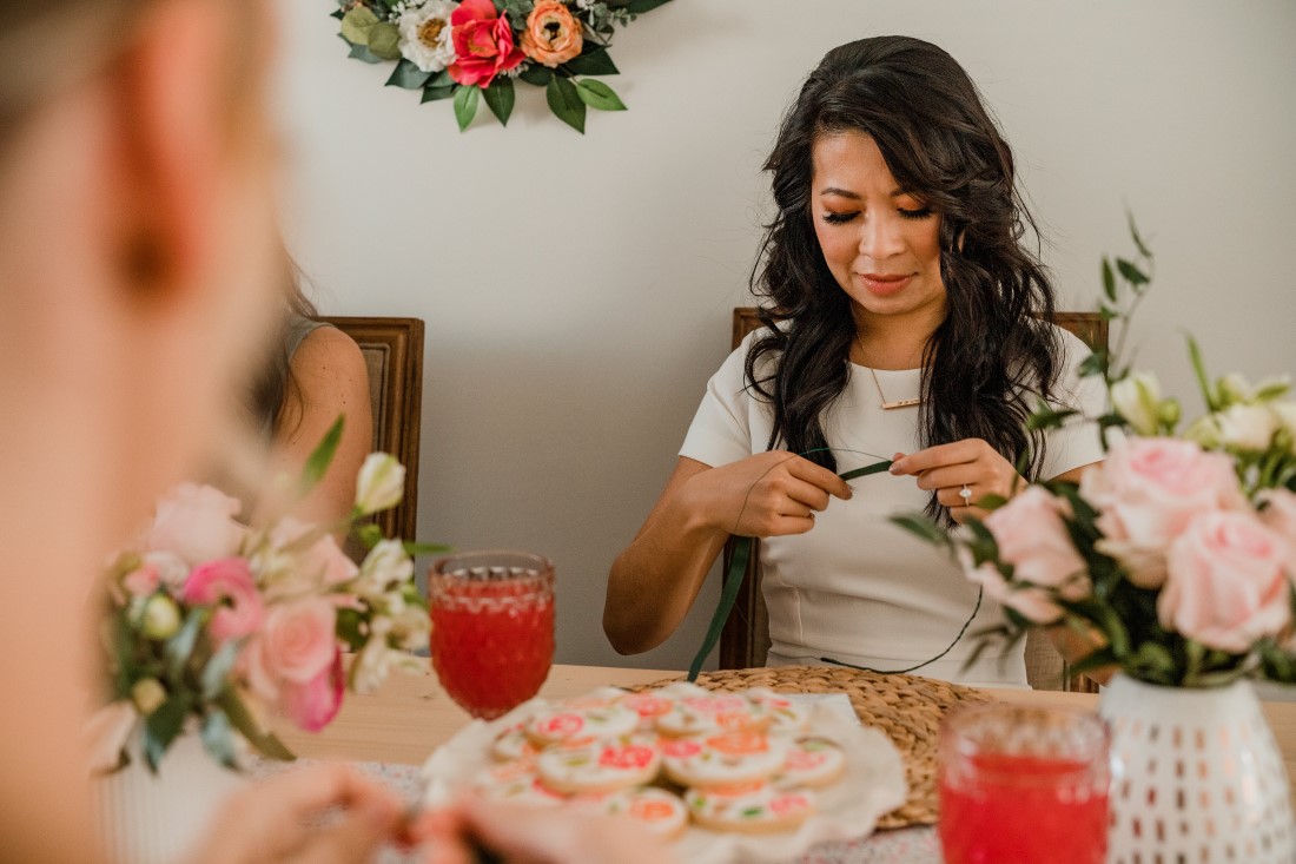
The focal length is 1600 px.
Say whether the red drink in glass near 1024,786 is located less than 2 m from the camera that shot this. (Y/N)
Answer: Y
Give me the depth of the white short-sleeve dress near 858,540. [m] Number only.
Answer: 1.46
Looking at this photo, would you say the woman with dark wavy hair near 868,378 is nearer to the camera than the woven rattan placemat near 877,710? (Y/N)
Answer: N
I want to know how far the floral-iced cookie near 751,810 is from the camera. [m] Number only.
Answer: 0.86
